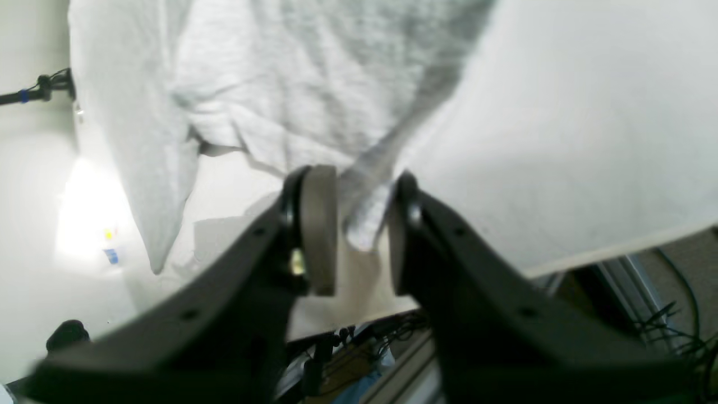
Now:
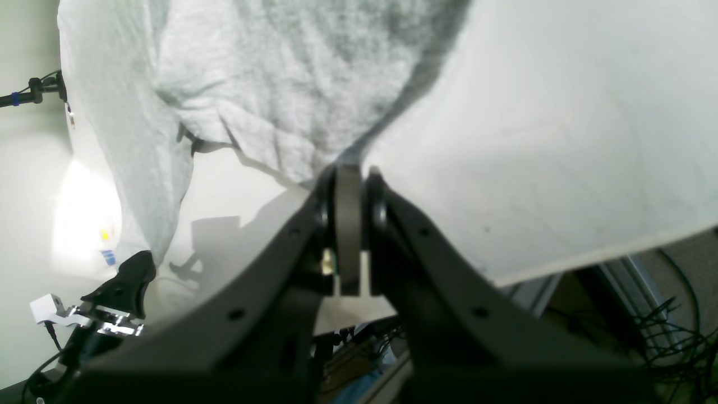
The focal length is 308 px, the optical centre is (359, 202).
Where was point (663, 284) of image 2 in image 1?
[663, 288]
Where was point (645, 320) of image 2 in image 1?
[645, 324]
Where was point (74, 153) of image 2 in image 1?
[81, 152]
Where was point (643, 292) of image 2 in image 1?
[643, 296]
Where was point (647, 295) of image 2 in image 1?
[647, 300]
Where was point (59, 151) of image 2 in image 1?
[65, 150]
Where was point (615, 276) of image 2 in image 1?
[615, 279]
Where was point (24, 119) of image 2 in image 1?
[30, 117]
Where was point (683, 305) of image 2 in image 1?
[683, 310]
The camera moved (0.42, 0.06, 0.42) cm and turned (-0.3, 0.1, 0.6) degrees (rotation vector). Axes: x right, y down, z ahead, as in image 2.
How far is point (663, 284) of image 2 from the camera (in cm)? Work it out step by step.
Match in image 1: (663, 288)
Lens distortion: small
With the camera's turn undone = (663, 288) rotated by (0.3, -0.1, -0.6) degrees = (662, 283)
Disparity in x = 662 − 663 = -1 px, too small to triangulate
Depth by eye ≈ 66.6 cm
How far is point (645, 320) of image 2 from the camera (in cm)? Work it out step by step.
Match in image 1: (645, 324)
Lens distortion: small
With the camera's turn undone = (645, 324) rotated by (0.3, -0.1, -0.6) degrees = (645, 319)
Disparity in y = 319 − 320 = -1 px, too small to triangulate
Depth by eye ≈ 66.3 cm
